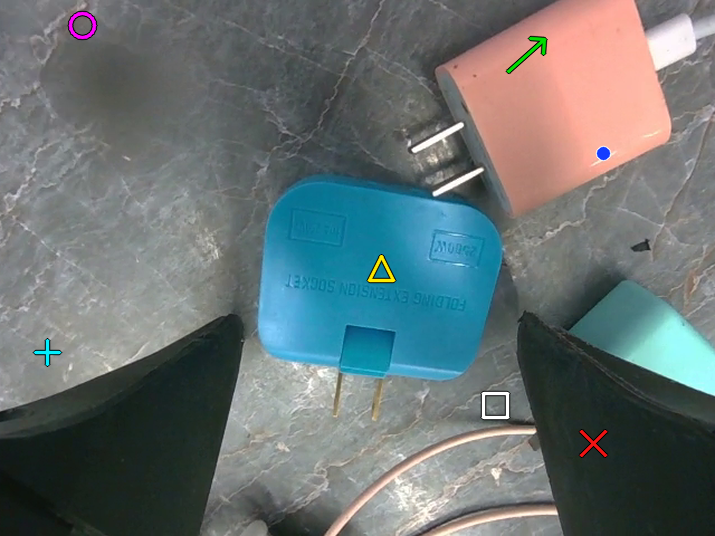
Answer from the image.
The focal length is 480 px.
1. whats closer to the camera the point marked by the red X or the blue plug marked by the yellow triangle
point marked by the red X
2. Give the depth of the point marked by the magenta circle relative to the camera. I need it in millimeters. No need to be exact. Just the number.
127
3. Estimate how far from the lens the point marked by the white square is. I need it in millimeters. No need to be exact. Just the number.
165
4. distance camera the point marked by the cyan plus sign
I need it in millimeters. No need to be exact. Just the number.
159
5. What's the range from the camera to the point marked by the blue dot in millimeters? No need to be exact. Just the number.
111
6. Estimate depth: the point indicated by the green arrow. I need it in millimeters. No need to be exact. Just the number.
103
